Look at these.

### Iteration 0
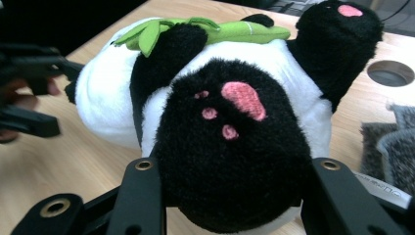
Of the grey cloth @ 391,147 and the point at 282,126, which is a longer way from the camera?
The grey cloth @ 391,147.

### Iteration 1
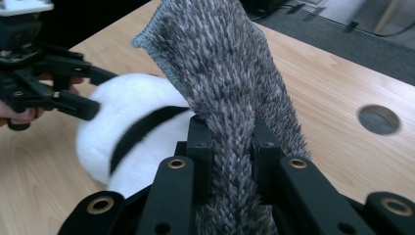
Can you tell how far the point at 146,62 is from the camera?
16.3 inches.

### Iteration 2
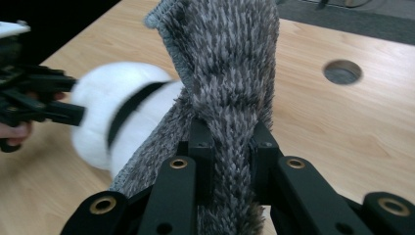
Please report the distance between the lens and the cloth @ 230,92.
3.2 inches.
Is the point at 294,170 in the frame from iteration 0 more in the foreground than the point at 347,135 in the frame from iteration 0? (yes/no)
Yes.
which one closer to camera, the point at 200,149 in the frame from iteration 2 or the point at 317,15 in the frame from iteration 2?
The point at 200,149 in the frame from iteration 2.
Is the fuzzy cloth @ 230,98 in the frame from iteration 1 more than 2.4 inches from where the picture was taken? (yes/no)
Yes.
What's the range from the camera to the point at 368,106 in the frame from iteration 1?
11.8 inches.
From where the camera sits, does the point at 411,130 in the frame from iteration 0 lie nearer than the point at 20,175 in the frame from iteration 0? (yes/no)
Yes.
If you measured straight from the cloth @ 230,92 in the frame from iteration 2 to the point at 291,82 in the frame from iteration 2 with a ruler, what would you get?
10.2 inches.
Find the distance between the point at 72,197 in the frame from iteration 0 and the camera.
2.4 inches.
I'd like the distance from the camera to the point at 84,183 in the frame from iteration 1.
11.4 inches.
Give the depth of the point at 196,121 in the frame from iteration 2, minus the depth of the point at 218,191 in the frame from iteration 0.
1.1 inches.
